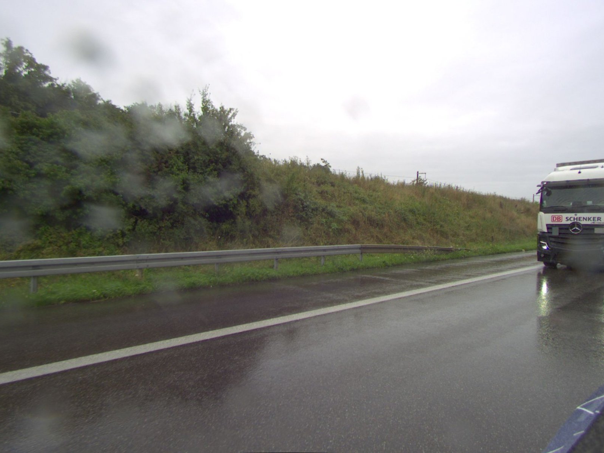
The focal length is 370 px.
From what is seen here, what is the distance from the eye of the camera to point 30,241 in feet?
30.9

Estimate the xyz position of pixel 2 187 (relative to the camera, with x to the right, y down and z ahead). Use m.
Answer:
(-7.47, -0.95, 9.07)

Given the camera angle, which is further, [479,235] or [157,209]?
[479,235]

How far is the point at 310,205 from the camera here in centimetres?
1825

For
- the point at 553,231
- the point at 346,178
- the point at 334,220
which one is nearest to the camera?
the point at 553,231

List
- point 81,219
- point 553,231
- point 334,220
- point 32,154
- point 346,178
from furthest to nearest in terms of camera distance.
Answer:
1. point 346,178
2. point 334,220
3. point 553,231
4. point 81,219
5. point 32,154

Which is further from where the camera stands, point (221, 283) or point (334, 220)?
point (334, 220)

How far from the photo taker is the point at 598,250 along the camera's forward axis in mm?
12778

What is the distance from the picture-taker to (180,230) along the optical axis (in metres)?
12.3

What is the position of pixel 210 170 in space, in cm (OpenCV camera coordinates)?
(-338, -198, 1361)

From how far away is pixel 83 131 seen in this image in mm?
11384

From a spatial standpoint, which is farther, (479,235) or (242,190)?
(479,235)

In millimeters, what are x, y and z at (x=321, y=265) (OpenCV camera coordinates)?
(594, 1208, 11951)

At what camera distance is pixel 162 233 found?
12.2 metres

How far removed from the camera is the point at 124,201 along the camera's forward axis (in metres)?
10.9

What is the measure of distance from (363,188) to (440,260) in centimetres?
901

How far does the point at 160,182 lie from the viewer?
1241 centimetres

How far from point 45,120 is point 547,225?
658 inches

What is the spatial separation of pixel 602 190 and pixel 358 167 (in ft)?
50.0

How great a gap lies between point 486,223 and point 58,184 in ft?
99.0

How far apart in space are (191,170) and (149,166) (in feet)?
4.75

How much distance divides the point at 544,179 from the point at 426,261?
5.11 metres

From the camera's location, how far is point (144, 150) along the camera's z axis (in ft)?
40.5
